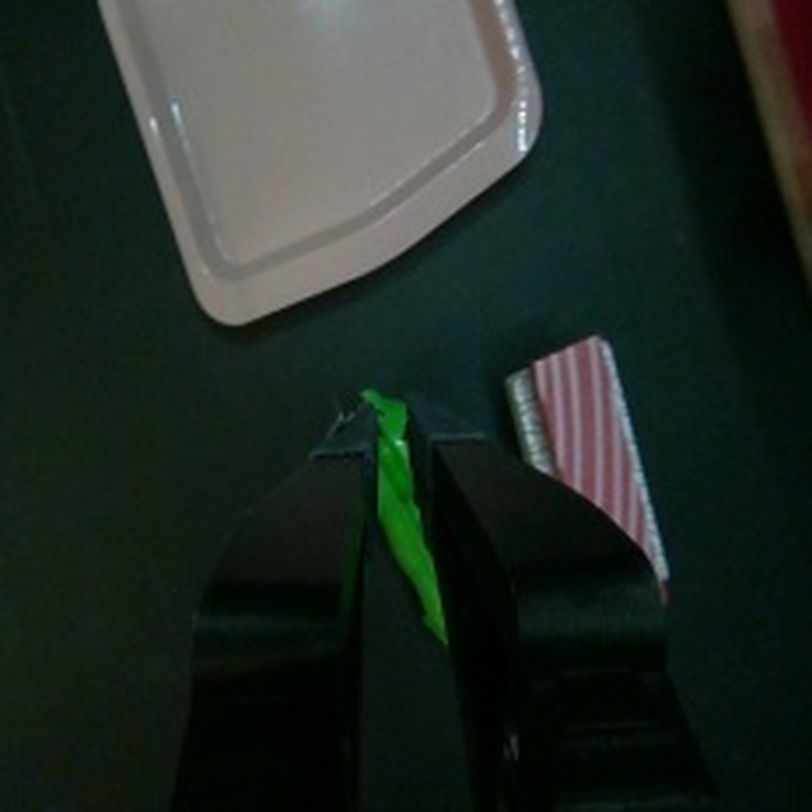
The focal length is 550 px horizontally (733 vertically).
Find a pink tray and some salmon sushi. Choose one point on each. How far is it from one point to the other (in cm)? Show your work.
Pink tray: pixel (323, 92), depth ≈ 23.7 cm
Salmon sushi: pixel (593, 449), depth ≈ 19.9 cm
Gap across the image ≈ 15.0 cm
Depth gap = 23.7 − 19.9 = 3.8 cm
Total distance = √(gap across the image² + depth gap²) = √(15.0² + 3.8²) = 15.5 cm
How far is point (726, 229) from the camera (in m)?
0.225
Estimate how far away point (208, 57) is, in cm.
24.1
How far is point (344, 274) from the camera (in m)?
0.225
